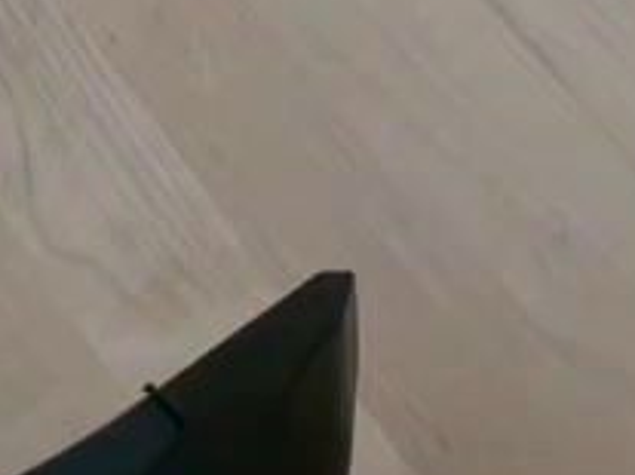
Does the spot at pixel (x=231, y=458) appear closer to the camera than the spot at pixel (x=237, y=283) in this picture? Yep.
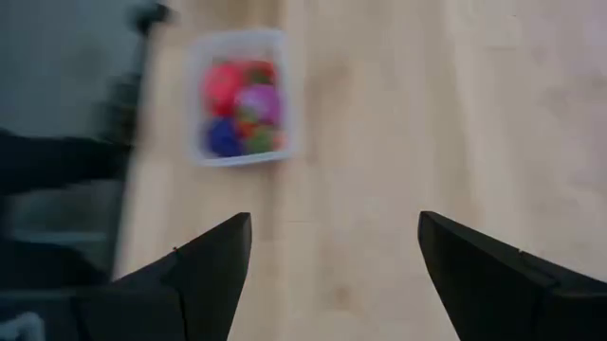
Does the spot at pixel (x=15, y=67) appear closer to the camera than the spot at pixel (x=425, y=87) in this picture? Nope.
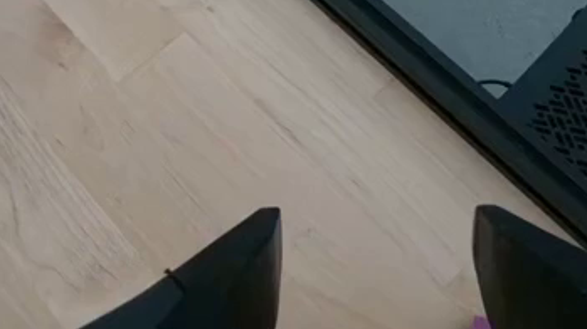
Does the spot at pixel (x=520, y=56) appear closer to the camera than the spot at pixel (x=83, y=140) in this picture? Nope.
